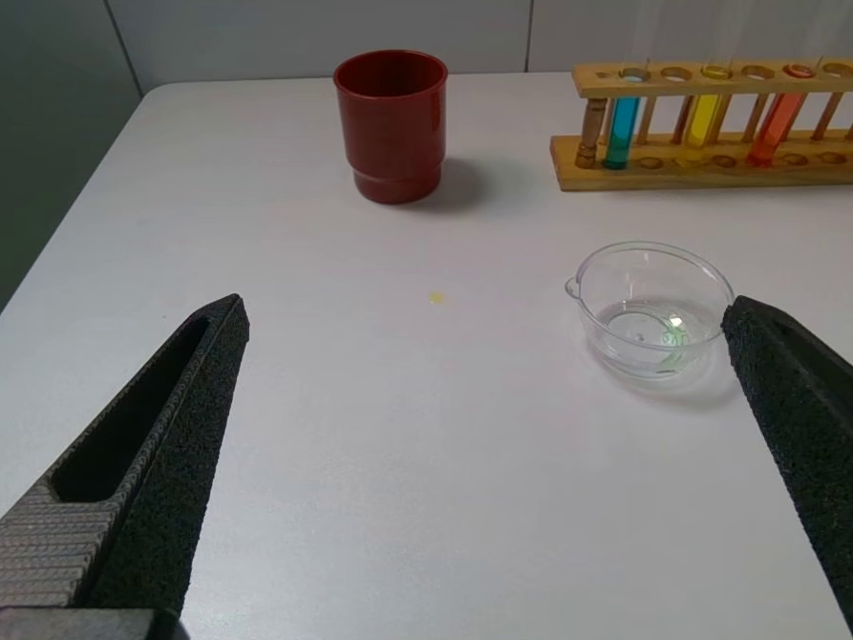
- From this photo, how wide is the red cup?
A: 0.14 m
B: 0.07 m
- B
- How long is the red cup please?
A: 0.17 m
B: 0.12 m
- B
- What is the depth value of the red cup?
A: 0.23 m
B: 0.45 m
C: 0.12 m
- B
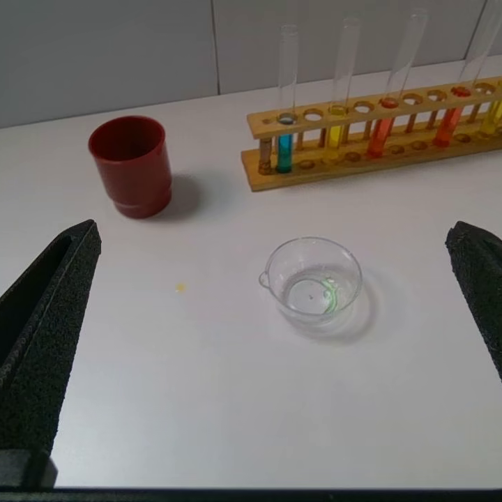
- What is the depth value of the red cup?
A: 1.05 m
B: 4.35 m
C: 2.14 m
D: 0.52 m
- D
